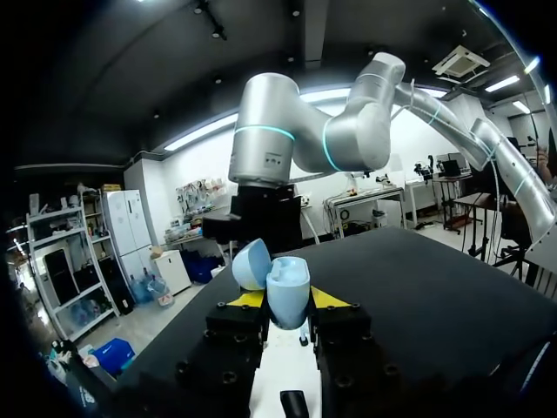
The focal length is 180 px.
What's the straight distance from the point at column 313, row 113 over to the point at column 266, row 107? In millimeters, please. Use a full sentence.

The real-world distance between the point at column 313, row 113 and the point at column 266, row 107 is approximately 76 millimetres.

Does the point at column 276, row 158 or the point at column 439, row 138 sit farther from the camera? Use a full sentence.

Comparing how far the point at column 276, row 158 and the point at column 439, row 138 are from the camera, the farther is the point at column 439, row 138.

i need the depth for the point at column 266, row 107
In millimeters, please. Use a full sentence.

Relative to the camera, the point at column 266, row 107 sits at a depth of 228 millimetres.

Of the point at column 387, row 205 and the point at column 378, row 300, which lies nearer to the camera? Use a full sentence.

Depth-wise, of the point at column 387, row 205 and the point at column 378, row 300, the nearer is the point at column 378, row 300.

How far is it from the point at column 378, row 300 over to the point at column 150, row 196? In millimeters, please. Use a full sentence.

The actual distance between the point at column 378, row 300 and the point at column 150, row 196 is close to 3881 millimetres.

